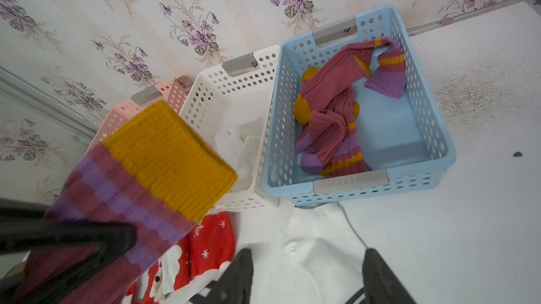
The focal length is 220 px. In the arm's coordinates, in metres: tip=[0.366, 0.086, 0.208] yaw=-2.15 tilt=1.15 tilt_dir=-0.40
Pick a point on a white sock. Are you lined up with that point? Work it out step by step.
White sock: at (324, 247)
Spot straight below the gripper: (371, 294)
Error right in the image ≈ -0.050 m
Error up in the image ≈ 0.047 m
Image right, in the arm's axes = (cos(yaw), sin(yaw)) = (cos(-2.15), sin(-2.15)) = (-0.547, -0.837)
Image up, in the arm's axes = (-sin(yaw), cos(yaw)) = (0.837, -0.547)
Move = error right × image right + error up × image up = -0.050 × (-0.547, -0.837) + 0.047 × (0.837, -0.547) = (0.067, 0.016) m
Target = tip + move = (0.366, 0.086) + (0.067, 0.016) = (0.433, 0.102) m
Distance to move = √(0.067² + 0.016²) = 0.069 m
Lined up (within 0.02 m)? 0.069 ≥ 0.02, so no
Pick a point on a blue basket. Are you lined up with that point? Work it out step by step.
Blue basket: at (408, 150)
Spot straight below the gripper: (371, 294)
Error right in the image ≈ 0.078 m
Error up in the image ≈ 0.158 m
Image right, in the arm's axes = (cos(yaw), sin(yaw)) = (cos(-2.15), sin(-2.15)) = (-0.547, -0.837)
Image up, in the arm's axes = (-sin(yaw), cos(yaw)) = (0.837, -0.547)
Move = error right × image right + error up × image up = 0.078 × (-0.547, -0.837) + 0.158 × (0.837, -0.547) = (0.090, -0.152) m
Target = tip + move = (0.366, 0.086) + (0.090, -0.152) = (0.456, -0.066) m
Distance to move = √(0.090² + (-0.152)²) = 0.177 m
Lined up (within 0.02 m)? 0.177 ≥ 0.02, so no
